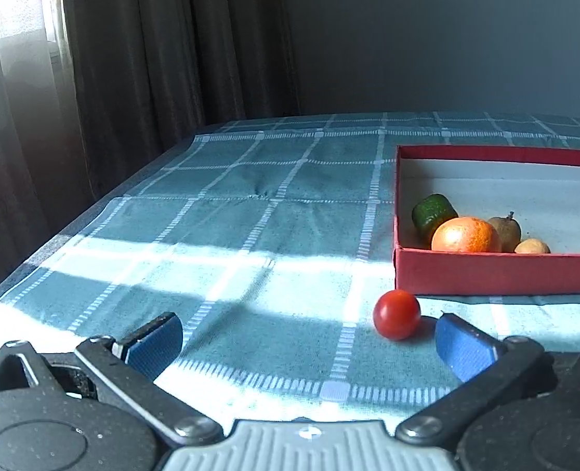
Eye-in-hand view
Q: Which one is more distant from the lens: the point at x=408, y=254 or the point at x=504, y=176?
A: the point at x=504, y=176
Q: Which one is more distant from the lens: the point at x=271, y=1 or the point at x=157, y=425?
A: the point at x=271, y=1
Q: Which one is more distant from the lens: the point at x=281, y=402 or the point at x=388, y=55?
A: the point at x=388, y=55
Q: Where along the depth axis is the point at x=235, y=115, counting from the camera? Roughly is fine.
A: That's 1006mm.
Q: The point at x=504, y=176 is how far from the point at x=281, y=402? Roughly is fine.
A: It's about 308mm.
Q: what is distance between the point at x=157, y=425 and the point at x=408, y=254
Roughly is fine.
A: That's roughly 177mm.
